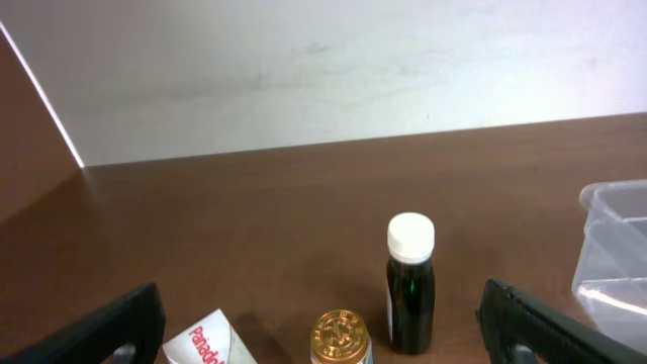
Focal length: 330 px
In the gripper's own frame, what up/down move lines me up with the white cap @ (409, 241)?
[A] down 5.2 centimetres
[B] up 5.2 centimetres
[A]
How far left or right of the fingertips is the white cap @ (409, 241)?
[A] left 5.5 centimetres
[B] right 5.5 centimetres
[B]
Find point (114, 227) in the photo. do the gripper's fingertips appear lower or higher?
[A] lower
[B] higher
[A]
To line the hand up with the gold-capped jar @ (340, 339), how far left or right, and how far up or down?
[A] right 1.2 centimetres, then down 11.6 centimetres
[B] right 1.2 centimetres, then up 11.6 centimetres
[A]
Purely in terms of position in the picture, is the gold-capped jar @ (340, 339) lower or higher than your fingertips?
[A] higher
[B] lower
[B]
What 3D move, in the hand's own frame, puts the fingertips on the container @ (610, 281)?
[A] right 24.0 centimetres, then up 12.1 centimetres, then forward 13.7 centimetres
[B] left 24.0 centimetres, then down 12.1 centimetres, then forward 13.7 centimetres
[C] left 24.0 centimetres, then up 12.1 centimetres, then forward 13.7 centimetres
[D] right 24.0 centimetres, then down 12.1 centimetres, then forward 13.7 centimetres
[D]
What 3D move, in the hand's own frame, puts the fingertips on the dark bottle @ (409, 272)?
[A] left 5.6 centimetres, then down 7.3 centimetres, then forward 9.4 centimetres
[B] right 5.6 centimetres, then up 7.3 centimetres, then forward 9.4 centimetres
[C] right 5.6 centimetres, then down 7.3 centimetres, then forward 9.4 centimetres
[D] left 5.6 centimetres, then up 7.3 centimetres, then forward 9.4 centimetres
[C]
